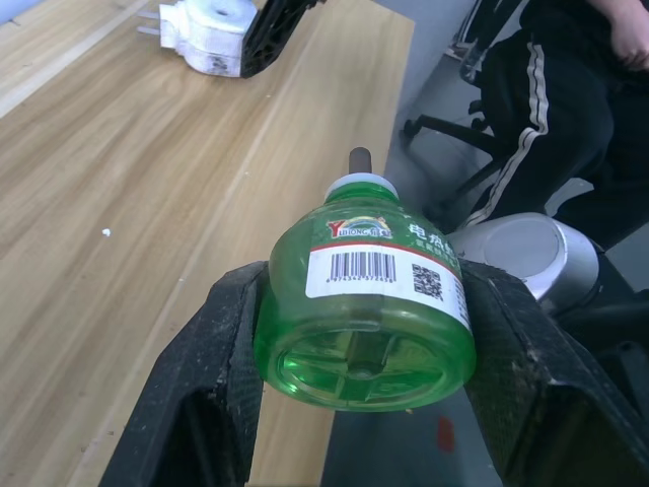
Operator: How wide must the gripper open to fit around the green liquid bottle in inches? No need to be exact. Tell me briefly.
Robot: About 2 in, judging by the image.
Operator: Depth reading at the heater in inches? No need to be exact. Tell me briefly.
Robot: Roughly 11 in from the viewpoint.
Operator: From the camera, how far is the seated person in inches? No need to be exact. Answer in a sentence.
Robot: It's roughly 33 in from the lens.
